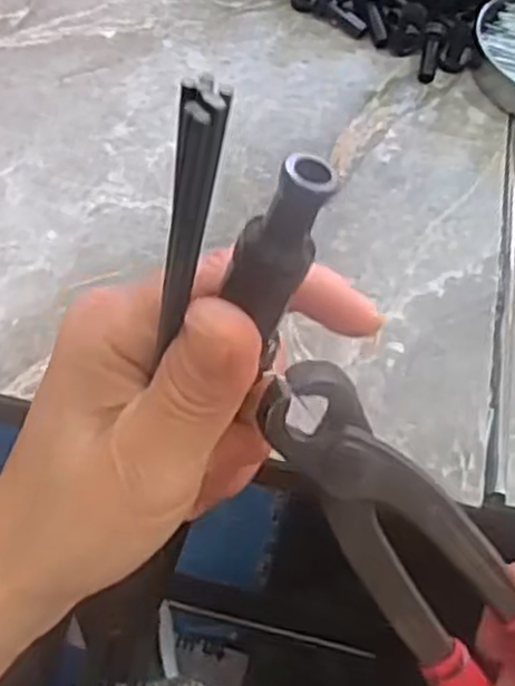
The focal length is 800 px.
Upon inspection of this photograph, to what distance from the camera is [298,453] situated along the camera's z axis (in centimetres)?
21.7

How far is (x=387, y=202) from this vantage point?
0.438 meters

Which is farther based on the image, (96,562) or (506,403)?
(506,403)

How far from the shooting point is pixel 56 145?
44.1 cm

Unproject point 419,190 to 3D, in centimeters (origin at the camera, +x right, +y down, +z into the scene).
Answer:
(9.1, -8.5, 44.3)

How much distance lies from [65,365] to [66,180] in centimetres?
23.7

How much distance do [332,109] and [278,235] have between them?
307 millimetres

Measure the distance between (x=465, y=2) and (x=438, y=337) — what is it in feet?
0.751

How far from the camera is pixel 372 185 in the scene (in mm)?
442

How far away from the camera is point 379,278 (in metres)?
0.417

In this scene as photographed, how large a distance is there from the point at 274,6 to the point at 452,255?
20.9 cm

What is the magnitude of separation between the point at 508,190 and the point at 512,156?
2.7 cm

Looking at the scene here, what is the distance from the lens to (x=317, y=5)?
1.626ft

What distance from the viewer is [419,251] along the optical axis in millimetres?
426

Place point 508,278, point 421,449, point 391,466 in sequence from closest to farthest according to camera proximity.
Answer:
point 391,466
point 421,449
point 508,278

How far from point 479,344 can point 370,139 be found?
13.8cm

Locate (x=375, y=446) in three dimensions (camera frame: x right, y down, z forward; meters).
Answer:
(0.031, 0.027, 0.218)

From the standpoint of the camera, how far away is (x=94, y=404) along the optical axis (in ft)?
0.714

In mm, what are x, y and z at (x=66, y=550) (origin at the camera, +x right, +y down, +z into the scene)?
(-50, 54, 220)

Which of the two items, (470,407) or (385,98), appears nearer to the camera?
(470,407)

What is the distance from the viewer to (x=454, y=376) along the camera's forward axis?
1.299ft

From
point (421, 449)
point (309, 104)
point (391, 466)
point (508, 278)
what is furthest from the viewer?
point (309, 104)
